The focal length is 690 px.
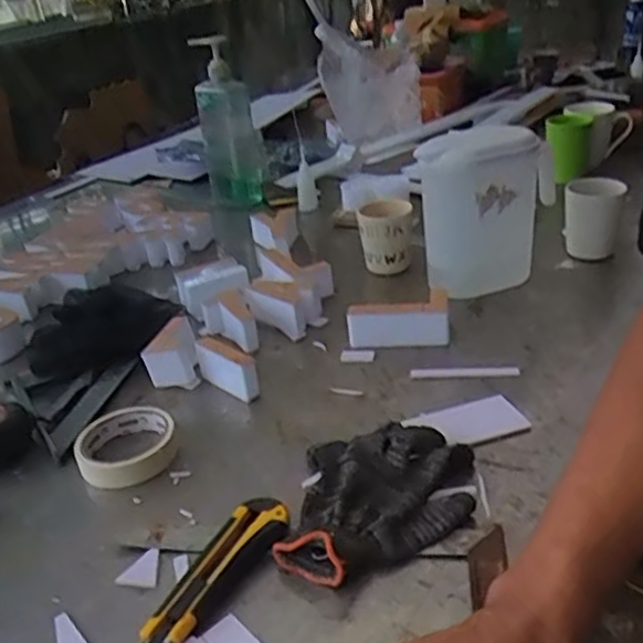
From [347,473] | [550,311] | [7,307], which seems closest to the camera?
[347,473]

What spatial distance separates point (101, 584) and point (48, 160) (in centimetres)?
191.0

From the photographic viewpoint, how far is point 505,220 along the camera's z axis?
0.812 metres

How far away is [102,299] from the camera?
88.1 cm

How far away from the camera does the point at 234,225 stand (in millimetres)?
1228

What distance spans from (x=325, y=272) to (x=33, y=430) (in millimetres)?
389

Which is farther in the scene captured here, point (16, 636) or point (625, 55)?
point (625, 55)

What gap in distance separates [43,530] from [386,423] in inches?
12.22

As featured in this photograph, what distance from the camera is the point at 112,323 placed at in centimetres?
83.5

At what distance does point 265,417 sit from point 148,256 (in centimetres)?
45.2

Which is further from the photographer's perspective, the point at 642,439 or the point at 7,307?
the point at 7,307

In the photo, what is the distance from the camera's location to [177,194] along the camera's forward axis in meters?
1.374

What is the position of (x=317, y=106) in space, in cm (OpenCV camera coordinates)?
(-1.0, -54.8, 175.4)

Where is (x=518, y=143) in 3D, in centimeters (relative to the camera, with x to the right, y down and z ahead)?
(22.6, -20.5, 78.9)

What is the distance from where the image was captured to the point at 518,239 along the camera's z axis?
2.741 ft

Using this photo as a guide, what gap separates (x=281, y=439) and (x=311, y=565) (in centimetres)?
17.3

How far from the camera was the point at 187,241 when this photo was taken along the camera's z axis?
107.7 cm

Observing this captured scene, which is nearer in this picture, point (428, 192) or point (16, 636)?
point (16, 636)

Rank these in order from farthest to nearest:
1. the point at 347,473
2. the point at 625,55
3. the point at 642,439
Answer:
the point at 625,55 > the point at 347,473 > the point at 642,439

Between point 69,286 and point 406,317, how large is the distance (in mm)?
479

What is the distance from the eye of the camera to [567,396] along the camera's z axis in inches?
25.88

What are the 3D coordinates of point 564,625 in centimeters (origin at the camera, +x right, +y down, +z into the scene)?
(12.6, 15.9, 35.8)

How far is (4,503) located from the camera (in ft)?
1.999
